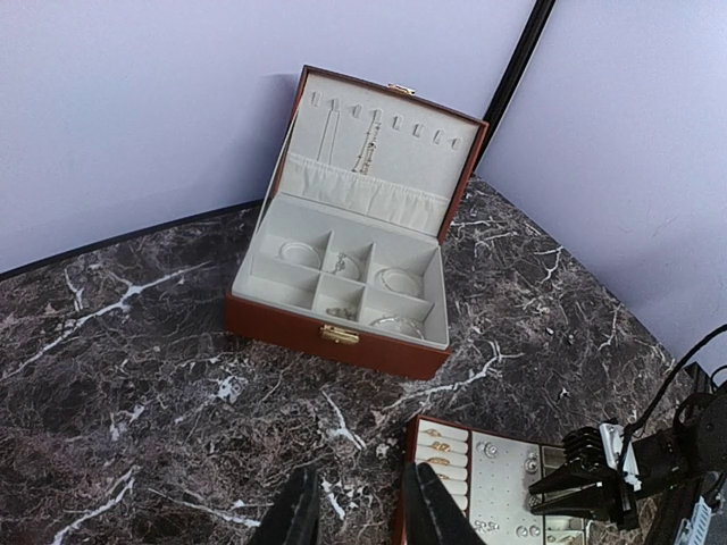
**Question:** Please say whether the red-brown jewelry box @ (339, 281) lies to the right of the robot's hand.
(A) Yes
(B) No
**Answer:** (B) No

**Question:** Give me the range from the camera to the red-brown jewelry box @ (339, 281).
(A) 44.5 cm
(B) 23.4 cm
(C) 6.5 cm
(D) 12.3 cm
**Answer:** (A) 44.5 cm

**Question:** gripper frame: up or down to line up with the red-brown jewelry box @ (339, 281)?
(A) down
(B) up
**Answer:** (A) down

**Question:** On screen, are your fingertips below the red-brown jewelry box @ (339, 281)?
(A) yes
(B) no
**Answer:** (A) yes

